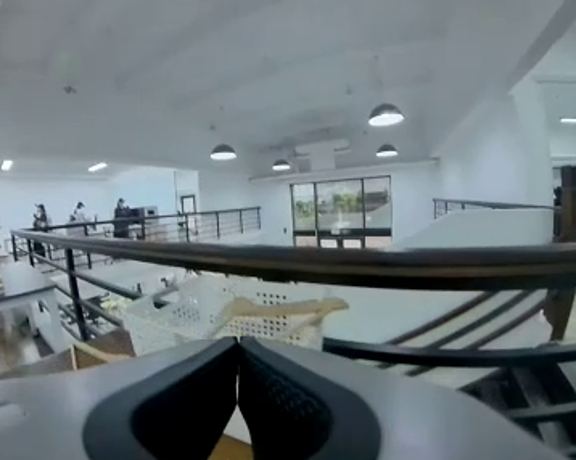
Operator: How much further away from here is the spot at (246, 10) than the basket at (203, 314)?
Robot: Roughly 178 cm.
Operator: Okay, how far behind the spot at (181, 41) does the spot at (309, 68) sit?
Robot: Roughly 112 cm.
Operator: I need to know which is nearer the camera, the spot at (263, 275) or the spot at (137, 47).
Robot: The spot at (263, 275).
